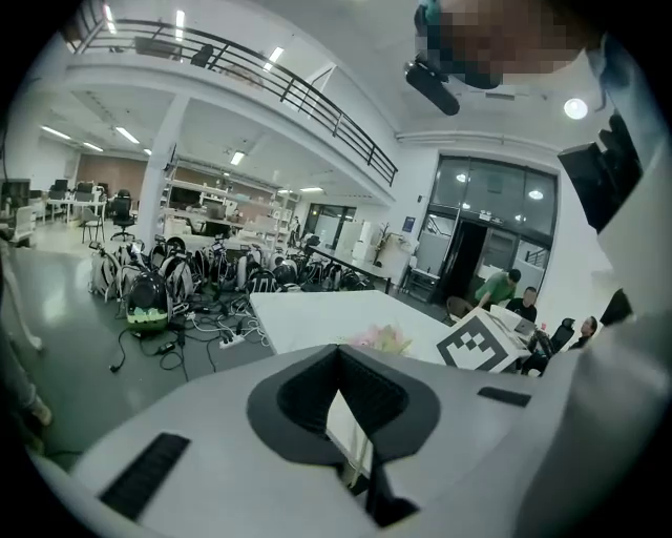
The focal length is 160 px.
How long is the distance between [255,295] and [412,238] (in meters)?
4.373

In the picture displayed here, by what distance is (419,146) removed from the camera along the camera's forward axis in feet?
12.511

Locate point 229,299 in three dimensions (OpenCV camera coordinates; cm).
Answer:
(-115.2, 34.2, 152.6)

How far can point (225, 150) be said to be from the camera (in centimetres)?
295.1

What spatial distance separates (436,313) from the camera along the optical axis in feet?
10.622

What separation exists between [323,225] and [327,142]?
3.910m

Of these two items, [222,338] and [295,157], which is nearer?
[222,338]

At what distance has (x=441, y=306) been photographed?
3700mm

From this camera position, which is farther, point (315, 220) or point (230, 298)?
point (315, 220)

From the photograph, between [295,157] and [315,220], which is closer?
[295,157]

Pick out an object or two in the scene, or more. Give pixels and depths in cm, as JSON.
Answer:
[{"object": "flowers", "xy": [379, 339], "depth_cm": 29.3}]

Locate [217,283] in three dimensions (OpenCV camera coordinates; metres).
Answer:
(-1.319, 0.163, 1.544)

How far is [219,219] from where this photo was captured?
2016 millimetres

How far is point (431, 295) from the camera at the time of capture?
3774mm

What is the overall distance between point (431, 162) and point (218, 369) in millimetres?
5850

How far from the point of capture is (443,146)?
3.325m

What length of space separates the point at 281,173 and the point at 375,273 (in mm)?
4482

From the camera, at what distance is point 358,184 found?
3563 millimetres
